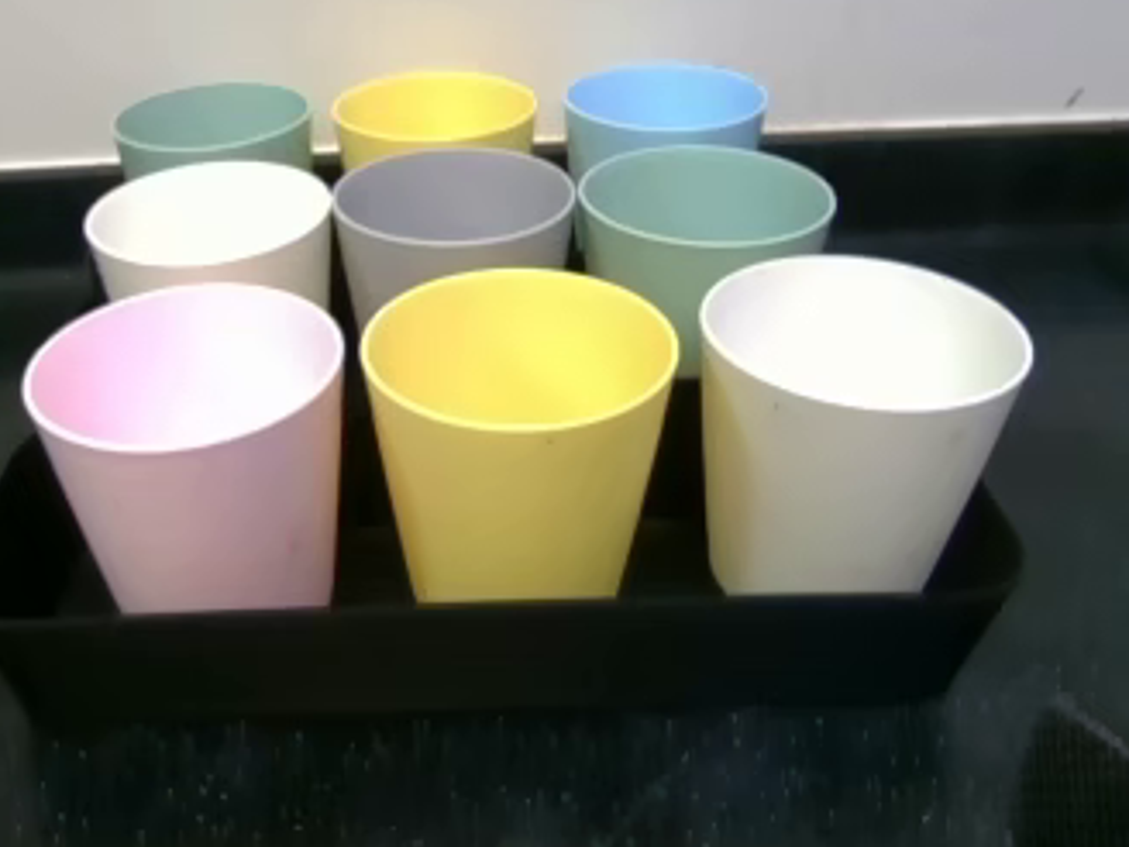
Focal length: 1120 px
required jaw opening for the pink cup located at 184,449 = 7 cm
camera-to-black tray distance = 27 cm
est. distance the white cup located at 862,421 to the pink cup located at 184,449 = 14 cm
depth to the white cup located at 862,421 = 24 cm
